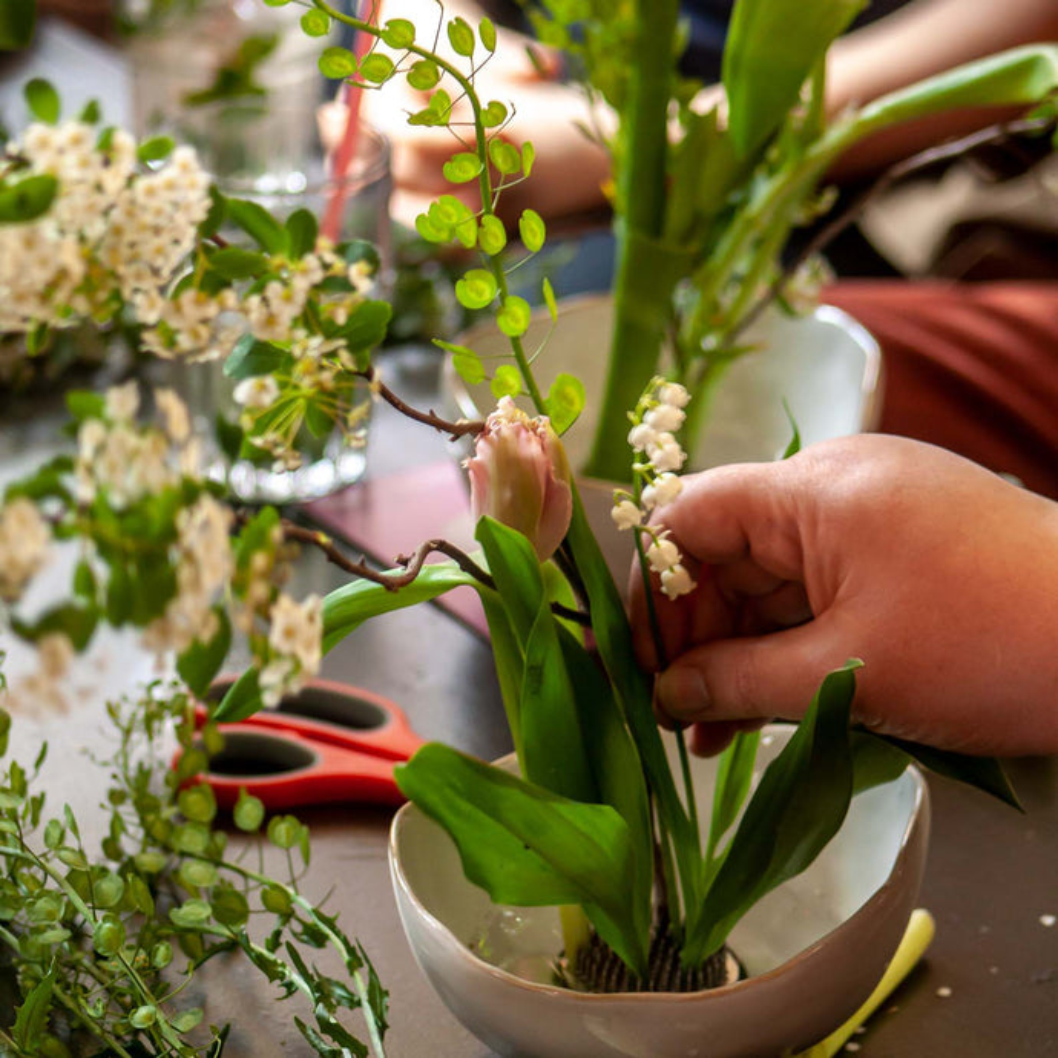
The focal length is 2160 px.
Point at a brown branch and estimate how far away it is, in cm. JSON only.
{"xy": [402, 560], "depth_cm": 53.4}
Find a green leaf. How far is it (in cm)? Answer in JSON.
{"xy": [784, 814], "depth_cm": 56.5}
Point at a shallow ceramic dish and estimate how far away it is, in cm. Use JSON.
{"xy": [739, 399], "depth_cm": 86.5}
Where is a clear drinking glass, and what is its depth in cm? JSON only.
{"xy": [284, 192], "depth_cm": 79.5}
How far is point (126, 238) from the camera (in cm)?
50.9
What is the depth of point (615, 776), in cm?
57.1
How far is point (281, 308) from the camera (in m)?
0.543
